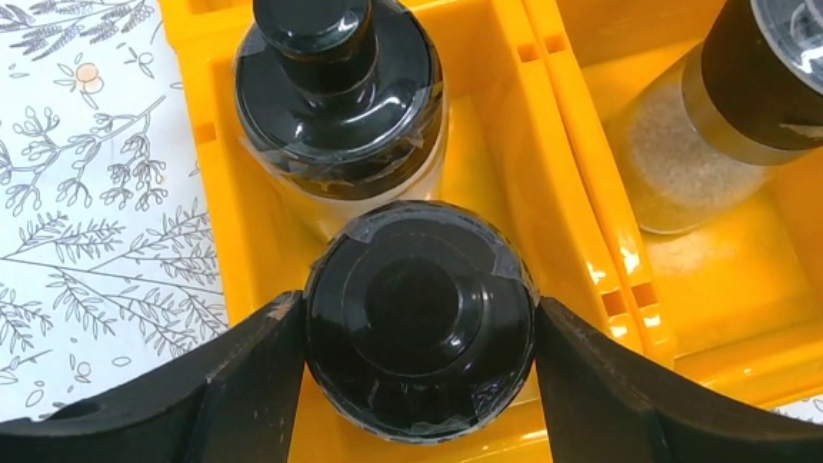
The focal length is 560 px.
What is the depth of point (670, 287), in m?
0.248
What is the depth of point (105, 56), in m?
0.274
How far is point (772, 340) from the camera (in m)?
0.226
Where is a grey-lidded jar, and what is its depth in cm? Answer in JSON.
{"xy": [789, 75], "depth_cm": 13.2}
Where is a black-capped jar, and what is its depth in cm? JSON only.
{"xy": [342, 103], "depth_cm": 13.4}
